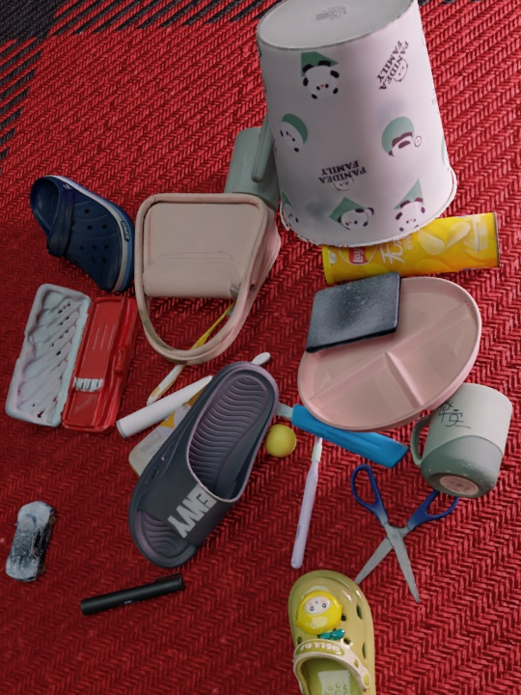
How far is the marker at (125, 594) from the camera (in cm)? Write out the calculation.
Opposite edges: (80, 608), (184, 580)
True size across the view ≈ 13.0 cm
Apparent size = √((184 - 80)² + (608 - 580)²) = 108 px
Focal length ≈ 890 px
Depth = focal length · true size / apparent size = 890 · 13.0 / 108 = 107.1 cm
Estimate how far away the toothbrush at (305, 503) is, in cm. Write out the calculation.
Opposite edges: (319, 437), (295, 569)
True size across the view ≈ 15.9 cm
Apparent size = √((319 - 295)² + (569 - 437)²) = 134 px
Depth = focal length · true size / apparent size = 890 · 15.9 / 134 = 105.6 cm
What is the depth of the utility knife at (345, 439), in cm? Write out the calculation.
Opposite edges: (278, 407), (402, 458)
True size across the view ≈ 15.9 cm
Apparent size = √((402 - 278)² + (458 - 407)²) = 134 px
Depth = focal length · true size / apparent size = 890 · 15.9 / 134 = 105.6 cm
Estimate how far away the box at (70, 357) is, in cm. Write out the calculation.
Opposite edges: (82, 292), (50, 427)
True size across the view ≈ 19.0 cm
Apparent size = √((82 - 50)² + (427 - 292)²) = 139 px
Depth = focal length · true size / apparent size = 890 · 19.0 / 139 = 121.7 cm
